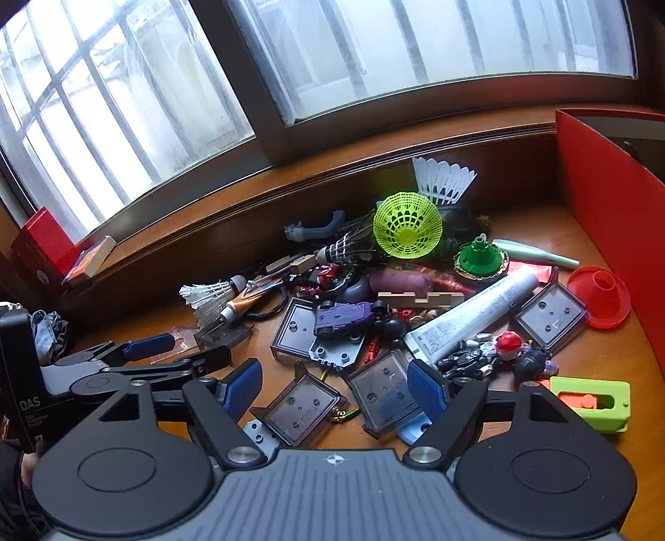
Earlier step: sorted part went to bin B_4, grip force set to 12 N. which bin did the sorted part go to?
It went to bin B_4.
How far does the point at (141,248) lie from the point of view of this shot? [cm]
approximately 41.6 centimeters
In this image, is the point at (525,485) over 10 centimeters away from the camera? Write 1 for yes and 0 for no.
0
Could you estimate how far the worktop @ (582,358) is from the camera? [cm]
approximately 18.3 centimeters
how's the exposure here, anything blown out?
Yes, the windows are very bright and partly washed out, while the pile is still readable with some dark shadows.
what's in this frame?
A black gripper with blue-tipped fingers faces a jumbled pile of small items, including shuttlecocks, toy parts, a white tube and small clear-windowed cases, on a wooden surface by a window.
